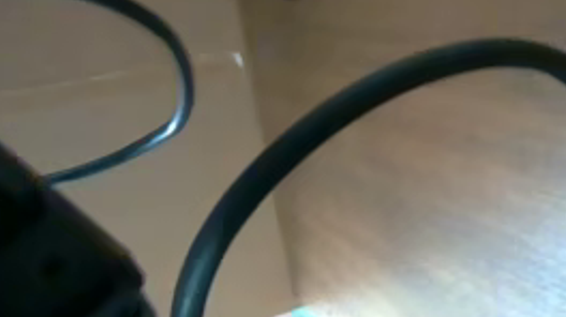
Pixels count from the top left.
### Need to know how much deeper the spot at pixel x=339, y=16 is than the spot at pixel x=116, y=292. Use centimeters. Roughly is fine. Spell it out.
Forty-seven centimetres

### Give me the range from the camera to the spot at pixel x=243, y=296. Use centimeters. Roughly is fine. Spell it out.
One hundred nine centimetres

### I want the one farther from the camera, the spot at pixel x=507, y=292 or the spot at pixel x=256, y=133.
The spot at pixel x=256, y=133

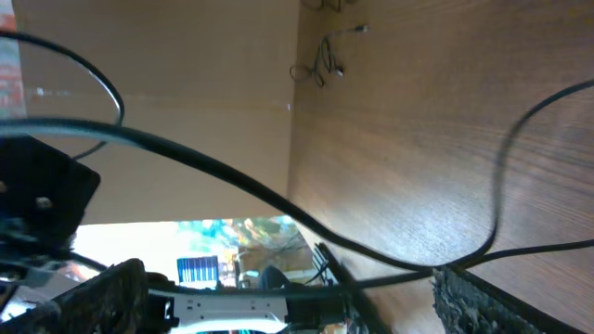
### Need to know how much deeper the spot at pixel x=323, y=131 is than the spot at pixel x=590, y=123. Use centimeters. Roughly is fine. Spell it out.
Fifty-three centimetres

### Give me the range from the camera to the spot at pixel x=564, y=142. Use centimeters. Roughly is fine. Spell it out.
Twenty-five centimetres

